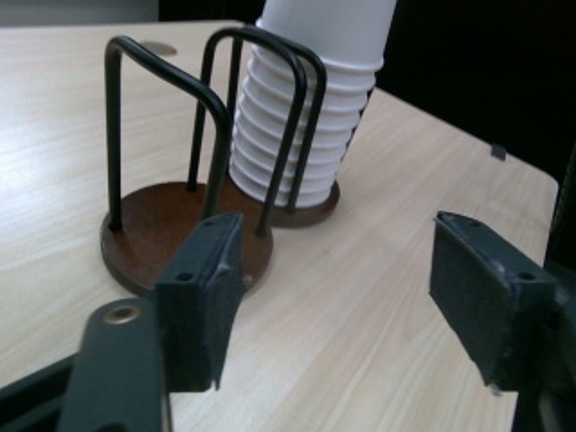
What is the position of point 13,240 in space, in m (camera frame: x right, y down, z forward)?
(-0.159, 0.014, 0.230)

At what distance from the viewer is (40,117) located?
327 mm

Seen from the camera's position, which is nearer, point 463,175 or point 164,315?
point 164,315

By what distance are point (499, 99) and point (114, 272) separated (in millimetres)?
1124

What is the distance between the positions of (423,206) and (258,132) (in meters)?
0.193

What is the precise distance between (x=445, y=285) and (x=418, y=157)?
38.7cm

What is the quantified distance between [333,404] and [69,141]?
0.901 ft

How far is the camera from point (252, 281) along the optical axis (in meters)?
0.241

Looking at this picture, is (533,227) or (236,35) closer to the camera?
(236,35)

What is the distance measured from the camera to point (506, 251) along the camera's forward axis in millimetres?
83

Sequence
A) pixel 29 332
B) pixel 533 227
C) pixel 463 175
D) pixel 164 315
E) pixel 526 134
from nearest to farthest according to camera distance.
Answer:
pixel 164 315 → pixel 29 332 → pixel 533 227 → pixel 463 175 → pixel 526 134

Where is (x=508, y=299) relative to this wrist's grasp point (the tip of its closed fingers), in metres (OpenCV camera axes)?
(0.028, 0.008, -0.041)

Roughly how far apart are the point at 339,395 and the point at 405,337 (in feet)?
0.216

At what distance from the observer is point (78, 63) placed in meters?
0.422

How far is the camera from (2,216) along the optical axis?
241mm

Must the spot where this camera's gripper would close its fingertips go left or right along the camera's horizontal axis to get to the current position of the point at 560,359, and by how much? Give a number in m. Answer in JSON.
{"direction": "right", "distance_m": 0.035}

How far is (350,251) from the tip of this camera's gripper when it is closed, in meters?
0.189

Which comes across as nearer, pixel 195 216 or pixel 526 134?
pixel 195 216

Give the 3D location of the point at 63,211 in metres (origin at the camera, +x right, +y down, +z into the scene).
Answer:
(-0.144, -0.003, 0.256)

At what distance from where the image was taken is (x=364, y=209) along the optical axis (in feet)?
1.135

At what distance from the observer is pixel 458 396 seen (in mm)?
224

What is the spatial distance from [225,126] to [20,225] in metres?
0.167

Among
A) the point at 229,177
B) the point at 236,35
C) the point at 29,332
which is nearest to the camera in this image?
the point at 29,332

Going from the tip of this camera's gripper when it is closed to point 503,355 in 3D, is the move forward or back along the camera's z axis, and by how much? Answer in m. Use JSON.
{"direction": "back", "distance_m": 0.038}

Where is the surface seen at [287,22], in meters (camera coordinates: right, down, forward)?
(0.000, -0.113, 0.227)

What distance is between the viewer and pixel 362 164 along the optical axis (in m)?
0.408

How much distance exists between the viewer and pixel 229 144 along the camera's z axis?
159 millimetres
